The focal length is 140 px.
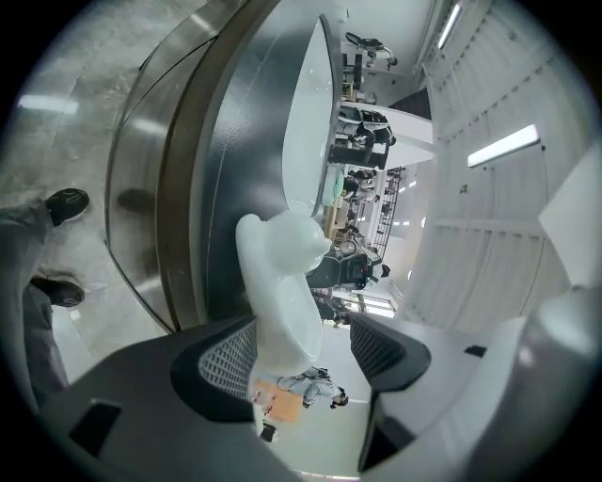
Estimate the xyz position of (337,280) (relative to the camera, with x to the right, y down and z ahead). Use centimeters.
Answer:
(30.9, 33.8, 125.9)

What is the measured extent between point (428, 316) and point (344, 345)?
2.518m

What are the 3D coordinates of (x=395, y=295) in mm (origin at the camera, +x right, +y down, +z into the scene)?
(4587, 2594, 6149)

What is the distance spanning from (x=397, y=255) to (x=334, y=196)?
27.442ft

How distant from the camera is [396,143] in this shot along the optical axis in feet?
7.256

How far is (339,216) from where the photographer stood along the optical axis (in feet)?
10.729

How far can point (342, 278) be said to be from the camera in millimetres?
1252

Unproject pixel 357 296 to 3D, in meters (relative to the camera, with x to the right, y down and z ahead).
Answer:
(2.764, 2.691, 6.729)

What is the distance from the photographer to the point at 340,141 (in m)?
2.613

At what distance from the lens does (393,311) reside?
5.686 metres

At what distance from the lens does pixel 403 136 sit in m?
2.078

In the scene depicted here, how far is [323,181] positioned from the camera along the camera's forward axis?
0.407 meters

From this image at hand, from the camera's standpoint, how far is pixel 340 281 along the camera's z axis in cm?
125.5

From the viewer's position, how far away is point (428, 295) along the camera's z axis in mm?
2105
